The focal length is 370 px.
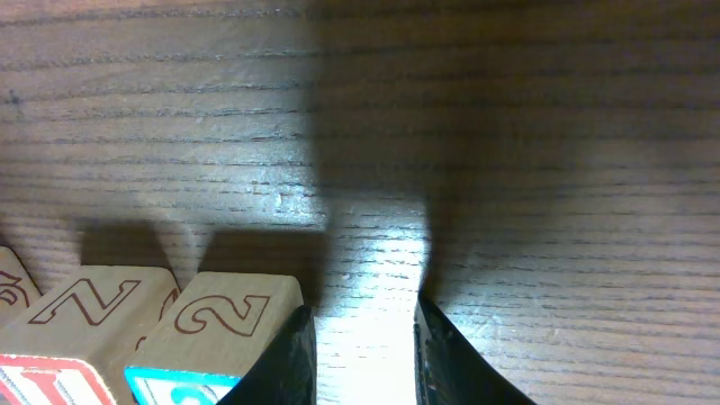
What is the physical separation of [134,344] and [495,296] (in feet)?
0.280

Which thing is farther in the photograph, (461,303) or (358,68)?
(461,303)

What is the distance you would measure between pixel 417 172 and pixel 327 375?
0.071 meters

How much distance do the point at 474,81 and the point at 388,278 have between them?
0.048 m

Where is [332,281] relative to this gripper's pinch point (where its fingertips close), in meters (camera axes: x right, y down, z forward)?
(-0.006, -0.015, -0.003)

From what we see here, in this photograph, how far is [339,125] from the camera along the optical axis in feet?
0.237

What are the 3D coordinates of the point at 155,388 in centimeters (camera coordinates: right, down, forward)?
(-4.2, 3.9, 7.6)

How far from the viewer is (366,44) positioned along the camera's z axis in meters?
0.065

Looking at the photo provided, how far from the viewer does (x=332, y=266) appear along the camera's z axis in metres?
0.089

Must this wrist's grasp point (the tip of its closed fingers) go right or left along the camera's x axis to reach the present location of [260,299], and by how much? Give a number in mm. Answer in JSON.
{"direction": "left", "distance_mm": 23}

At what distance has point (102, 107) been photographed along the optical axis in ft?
0.254

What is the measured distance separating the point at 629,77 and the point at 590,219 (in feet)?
0.093

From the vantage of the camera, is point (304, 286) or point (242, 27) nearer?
point (242, 27)

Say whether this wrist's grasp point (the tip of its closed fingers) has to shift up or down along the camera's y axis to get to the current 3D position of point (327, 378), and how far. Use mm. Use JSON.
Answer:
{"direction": "down", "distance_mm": 19}

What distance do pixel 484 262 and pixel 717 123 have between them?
0.048m

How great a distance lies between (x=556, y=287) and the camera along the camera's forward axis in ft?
0.272

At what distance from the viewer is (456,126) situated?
0.069m

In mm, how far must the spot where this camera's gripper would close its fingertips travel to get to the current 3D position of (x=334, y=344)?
11

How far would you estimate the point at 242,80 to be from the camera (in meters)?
0.071

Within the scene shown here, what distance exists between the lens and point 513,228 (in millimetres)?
78

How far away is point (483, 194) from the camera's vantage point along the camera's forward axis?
0.246ft

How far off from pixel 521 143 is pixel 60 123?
3.88 inches

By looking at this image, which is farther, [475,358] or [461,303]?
[461,303]

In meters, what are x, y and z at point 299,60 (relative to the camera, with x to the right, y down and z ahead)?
(-0.010, -0.026, 0.067)

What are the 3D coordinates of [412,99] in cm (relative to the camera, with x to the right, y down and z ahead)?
(1.0, -1.9, 6.8)
